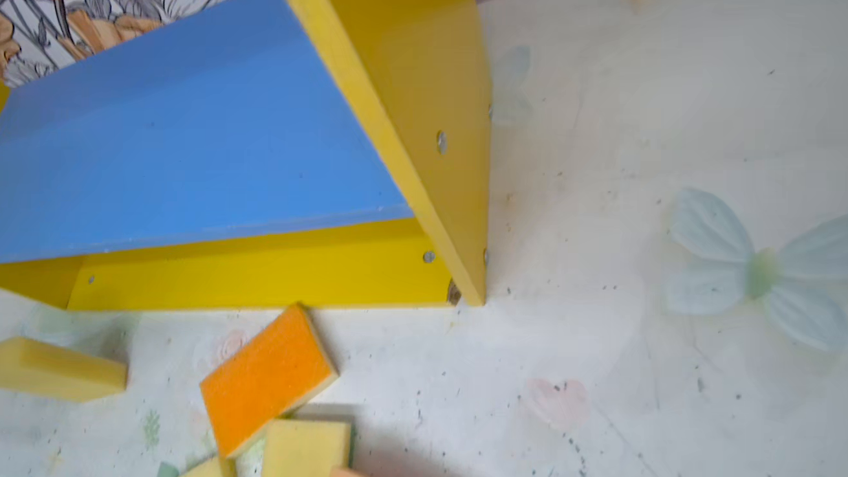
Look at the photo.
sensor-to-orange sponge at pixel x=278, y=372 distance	36 centimetres
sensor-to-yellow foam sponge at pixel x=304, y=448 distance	33 centimetres
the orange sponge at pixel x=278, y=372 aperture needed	7 centimetres
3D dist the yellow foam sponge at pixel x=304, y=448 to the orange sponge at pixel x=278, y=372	6 centimetres
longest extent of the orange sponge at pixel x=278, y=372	12 centimetres
